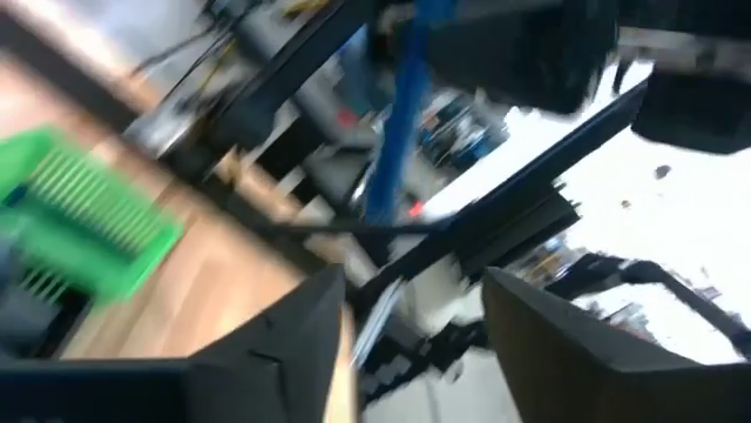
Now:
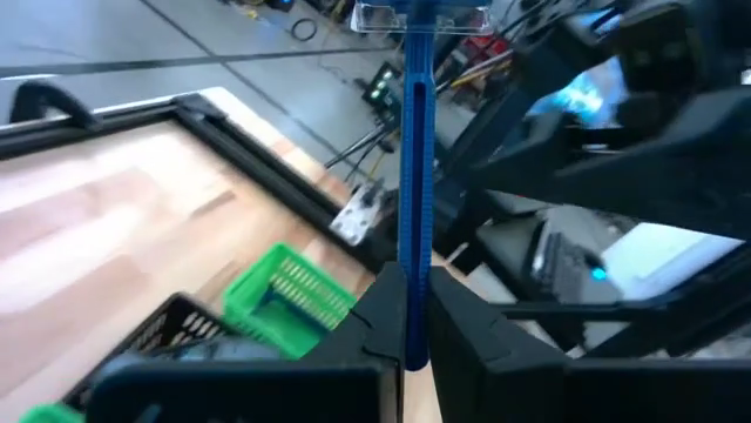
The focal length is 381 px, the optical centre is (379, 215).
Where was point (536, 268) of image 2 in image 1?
[356, 195]
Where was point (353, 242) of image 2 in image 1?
[159, 149]
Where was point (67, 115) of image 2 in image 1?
out of view
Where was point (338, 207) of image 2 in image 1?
[142, 106]
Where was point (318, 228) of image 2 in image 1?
[111, 126]
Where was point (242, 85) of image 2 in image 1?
out of view
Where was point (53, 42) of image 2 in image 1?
out of view
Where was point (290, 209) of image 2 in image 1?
[71, 101]
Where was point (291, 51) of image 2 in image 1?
out of view
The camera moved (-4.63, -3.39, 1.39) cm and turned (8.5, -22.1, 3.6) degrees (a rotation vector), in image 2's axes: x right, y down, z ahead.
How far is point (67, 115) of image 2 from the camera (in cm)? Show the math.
Same point in image 1: out of view, so can't triangulate
Depth ≈ 42.1 cm
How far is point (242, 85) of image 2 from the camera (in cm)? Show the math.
Same point in image 1: out of view, so can't triangulate
Depth ≈ 241.9 cm
